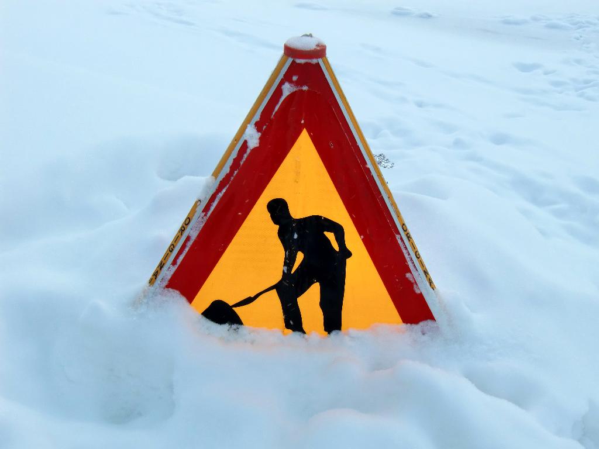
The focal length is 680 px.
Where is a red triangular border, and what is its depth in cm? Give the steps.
Position in the image: (342, 175)
Edges: (238, 152), (431, 314)
Apparent size = sqrt((431 - 238)**2 + (314 - 152)**2) = 252 px
True size ~ 61.0 cm
Distance = focal length * true size / apparent size = 680 * 61.0 / 252 = 164.6 cm
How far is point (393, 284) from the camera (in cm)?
173.7
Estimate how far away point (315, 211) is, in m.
1.69
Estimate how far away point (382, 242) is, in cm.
170.2
